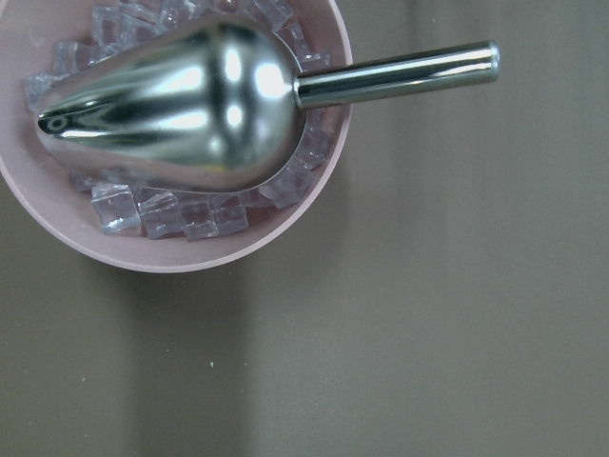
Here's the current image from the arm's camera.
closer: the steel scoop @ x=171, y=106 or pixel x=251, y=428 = The steel scoop @ x=171, y=106.
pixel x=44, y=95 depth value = 251 mm.
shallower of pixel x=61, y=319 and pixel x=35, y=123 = Pixel x=35, y=123.
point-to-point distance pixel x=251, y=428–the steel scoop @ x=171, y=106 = 241 mm.
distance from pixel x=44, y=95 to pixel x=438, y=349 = 309 mm.
